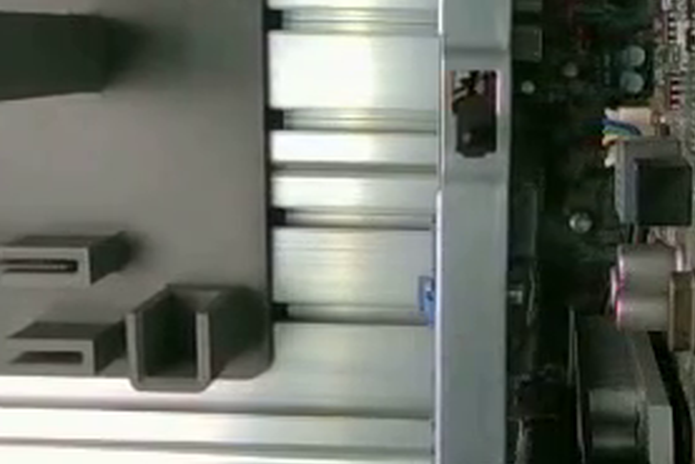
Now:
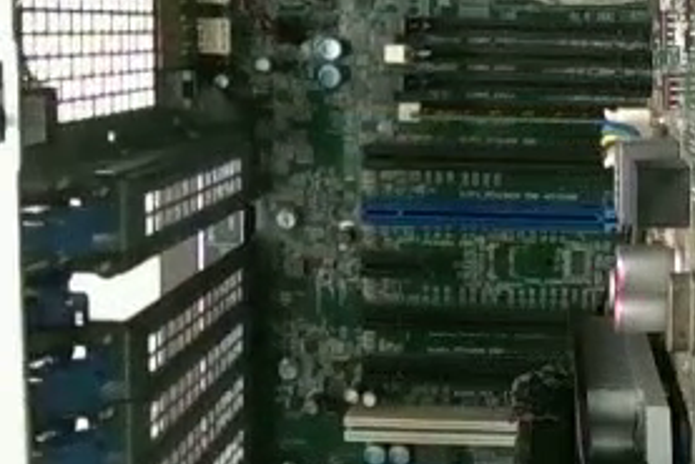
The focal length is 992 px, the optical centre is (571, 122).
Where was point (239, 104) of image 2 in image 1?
[532, 110]
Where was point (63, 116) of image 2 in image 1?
hidden
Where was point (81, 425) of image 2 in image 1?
hidden
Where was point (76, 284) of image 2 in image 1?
hidden
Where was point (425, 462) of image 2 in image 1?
out of view
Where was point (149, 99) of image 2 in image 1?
hidden
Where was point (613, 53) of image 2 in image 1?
out of view
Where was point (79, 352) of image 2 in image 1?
hidden
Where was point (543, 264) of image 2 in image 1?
out of view
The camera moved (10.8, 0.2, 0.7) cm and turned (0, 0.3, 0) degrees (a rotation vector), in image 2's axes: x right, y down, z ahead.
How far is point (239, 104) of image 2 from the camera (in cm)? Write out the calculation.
Match in image 1: (532, 110)
Lens distortion: small
Without the rotation = (532, 110) rotated by (0, -0.3, 0) degrees = (527, 110)
Shift in x = 527 - 239 = 288 px
Pixels from centre = 527 - 571 = -44 px
Depth = (focal length * move right - pixels from centre * move ahead) / shift = (992 * 10.8 - (-44) * 0.7) / 288 = (10713.6 - (-30.8)) / 288 = 10744.4 / 288 = 37.3 cm
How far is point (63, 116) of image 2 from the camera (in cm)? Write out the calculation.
Match in image 1: hidden, so can't triangulate
Depth by eye ~ 27.1 cm
